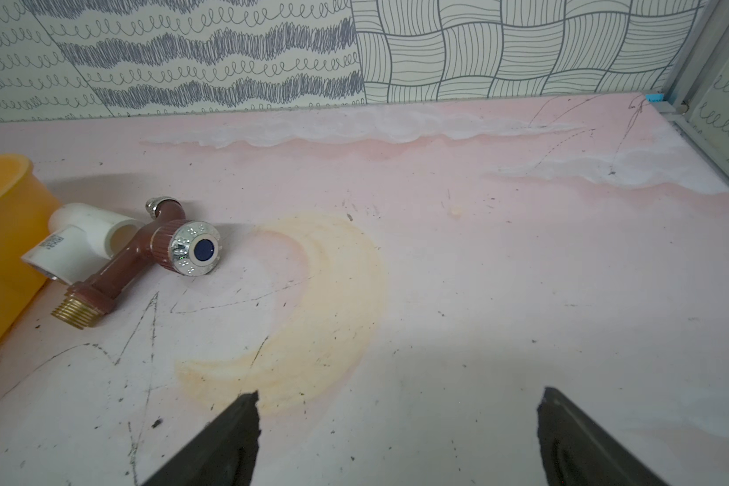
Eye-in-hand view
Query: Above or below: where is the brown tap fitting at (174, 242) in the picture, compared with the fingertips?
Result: The brown tap fitting at (174, 242) appears above the fingertips in the picture.
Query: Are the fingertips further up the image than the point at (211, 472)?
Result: Yes.
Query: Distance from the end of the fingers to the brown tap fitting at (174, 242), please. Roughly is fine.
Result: Distance is 19 cm.
